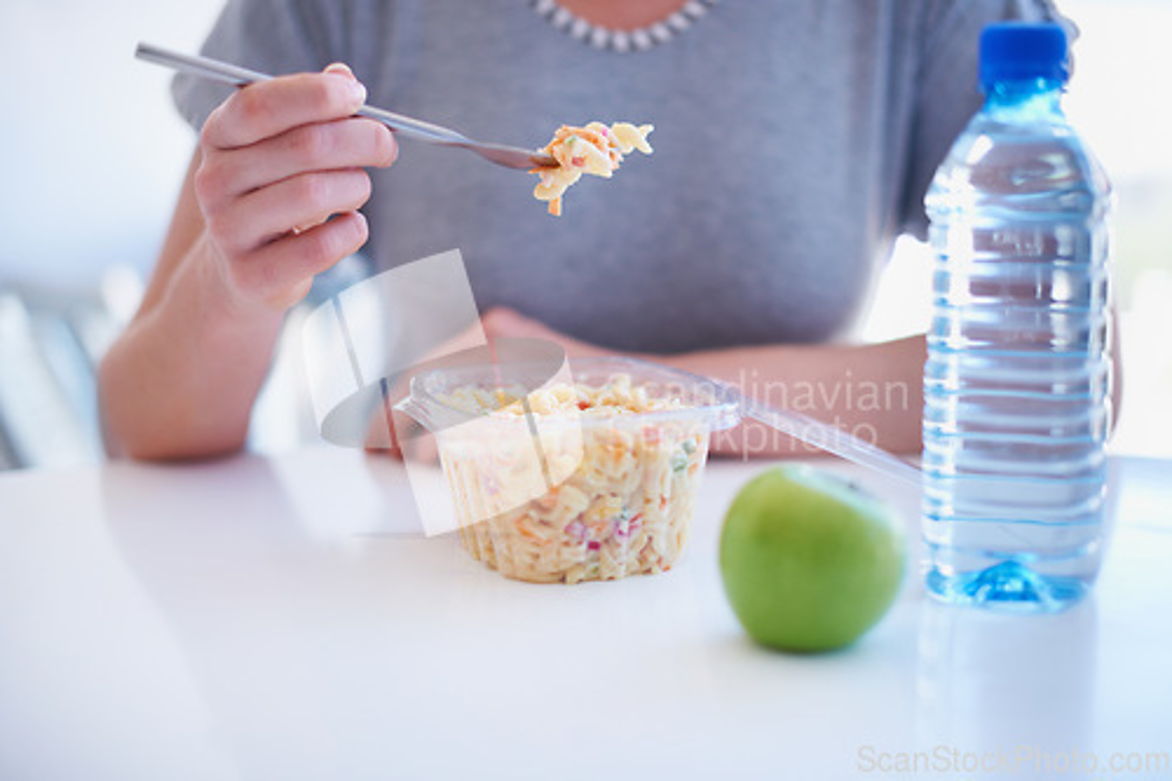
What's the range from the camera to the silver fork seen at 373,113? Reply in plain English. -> I'd say 0.662 m.
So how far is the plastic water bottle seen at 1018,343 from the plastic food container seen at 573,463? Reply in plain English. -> Around 0.186 m.
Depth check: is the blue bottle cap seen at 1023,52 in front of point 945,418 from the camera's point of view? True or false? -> true
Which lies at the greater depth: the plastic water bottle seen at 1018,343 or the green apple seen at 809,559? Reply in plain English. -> The plastic water bottle is deeper.
